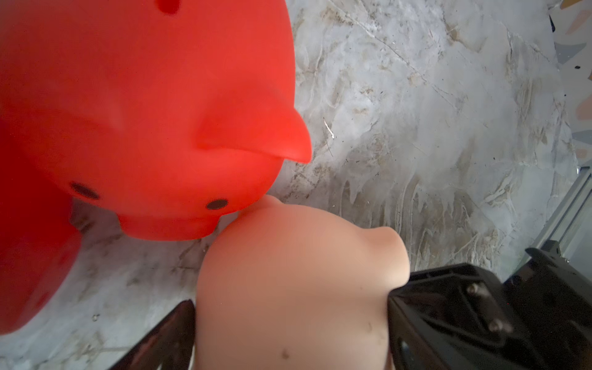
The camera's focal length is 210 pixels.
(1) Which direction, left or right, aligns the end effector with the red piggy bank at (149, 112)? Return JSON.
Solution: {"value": "left"}
